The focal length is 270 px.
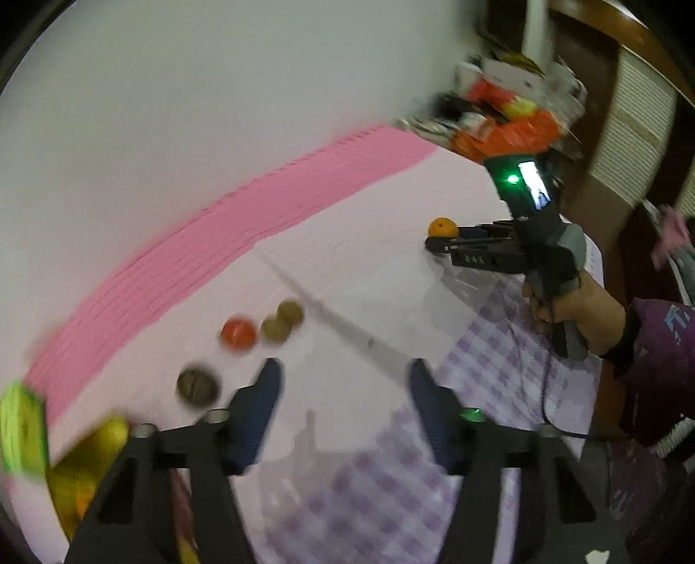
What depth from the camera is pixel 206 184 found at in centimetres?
34.7

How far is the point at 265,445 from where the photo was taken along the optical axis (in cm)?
17.9

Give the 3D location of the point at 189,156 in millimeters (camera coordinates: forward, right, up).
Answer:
(299, -223, 198)

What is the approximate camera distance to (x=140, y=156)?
9.42 inches

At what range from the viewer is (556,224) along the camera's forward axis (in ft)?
0.538

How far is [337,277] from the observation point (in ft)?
0.916

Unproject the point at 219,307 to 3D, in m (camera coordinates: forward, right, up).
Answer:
(0.257, -0.131, -0.014)

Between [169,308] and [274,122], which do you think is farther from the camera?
[274,122]

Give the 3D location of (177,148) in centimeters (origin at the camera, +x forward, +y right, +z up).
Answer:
(27.6, -23.3, 20.3)

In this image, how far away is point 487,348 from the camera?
0.228 metres

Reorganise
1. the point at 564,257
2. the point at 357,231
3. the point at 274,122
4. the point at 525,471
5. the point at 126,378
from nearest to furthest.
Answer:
1. the point at 525,471
2. the point at 564,257
3. the point at 126,378
4. the point at 357,231
5. the point at 274,122

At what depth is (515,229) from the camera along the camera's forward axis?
0.187m

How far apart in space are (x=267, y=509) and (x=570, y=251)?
30.3 centimetres

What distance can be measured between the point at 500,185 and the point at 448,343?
147 millimetres

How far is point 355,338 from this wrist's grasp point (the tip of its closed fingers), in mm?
107

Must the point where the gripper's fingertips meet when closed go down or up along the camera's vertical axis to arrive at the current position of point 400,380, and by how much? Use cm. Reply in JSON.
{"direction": "down", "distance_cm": 3.7}

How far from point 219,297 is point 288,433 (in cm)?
16.0

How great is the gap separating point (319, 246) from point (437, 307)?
151 mm

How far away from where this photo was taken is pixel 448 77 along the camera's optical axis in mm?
615

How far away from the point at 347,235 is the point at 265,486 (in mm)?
279

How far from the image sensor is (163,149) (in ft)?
0.856

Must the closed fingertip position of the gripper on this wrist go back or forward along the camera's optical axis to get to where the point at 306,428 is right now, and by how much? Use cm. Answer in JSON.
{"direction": "forward", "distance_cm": 5.8}

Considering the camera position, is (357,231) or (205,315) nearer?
(205,315)

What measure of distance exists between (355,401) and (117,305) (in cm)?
32.0

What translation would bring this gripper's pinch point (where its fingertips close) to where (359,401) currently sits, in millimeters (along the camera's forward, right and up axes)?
(72, 11, -51)

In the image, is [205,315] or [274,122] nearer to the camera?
[205,315]

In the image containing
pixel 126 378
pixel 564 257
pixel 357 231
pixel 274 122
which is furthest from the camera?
pixel 274 122
